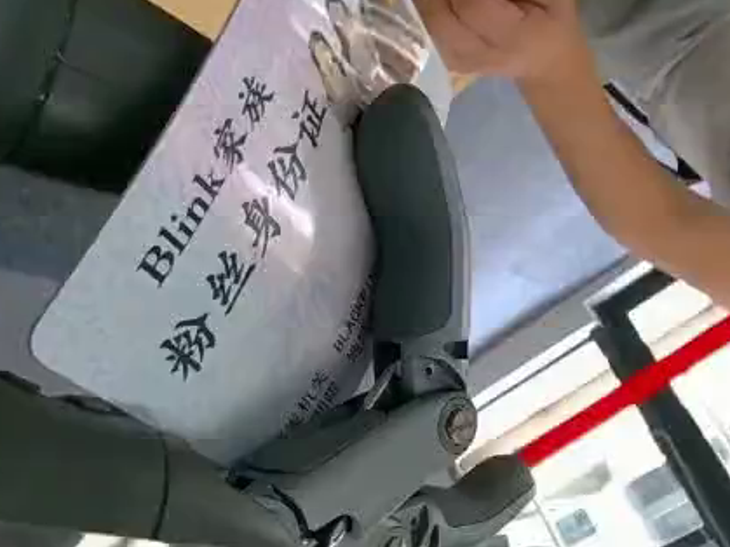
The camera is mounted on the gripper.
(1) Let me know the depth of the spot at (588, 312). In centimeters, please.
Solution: 336.5 cm
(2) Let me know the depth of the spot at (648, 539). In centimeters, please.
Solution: 325.4 cm
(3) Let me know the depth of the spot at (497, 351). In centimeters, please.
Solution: 353.9 cm
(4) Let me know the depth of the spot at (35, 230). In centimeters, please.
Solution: 171.3 cm
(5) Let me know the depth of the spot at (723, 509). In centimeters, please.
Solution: 298.5 cm
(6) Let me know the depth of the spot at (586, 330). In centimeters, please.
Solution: 343.8 cm
